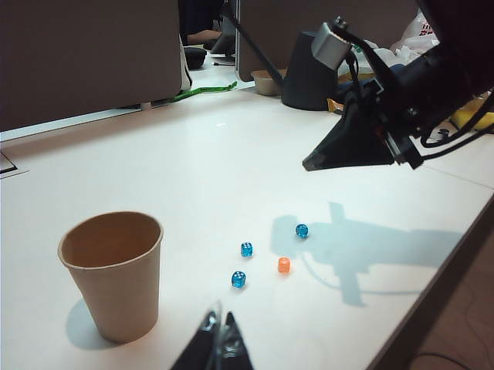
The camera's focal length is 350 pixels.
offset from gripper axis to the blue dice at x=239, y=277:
0.7 centimeters to the left; 17.5 centimeters down
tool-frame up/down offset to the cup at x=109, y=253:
12.4 centimeters down
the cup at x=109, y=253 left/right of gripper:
left
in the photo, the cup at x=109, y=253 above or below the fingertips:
above
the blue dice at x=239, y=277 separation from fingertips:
26.8 centimeters
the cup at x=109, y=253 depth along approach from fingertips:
17.7 centimeters
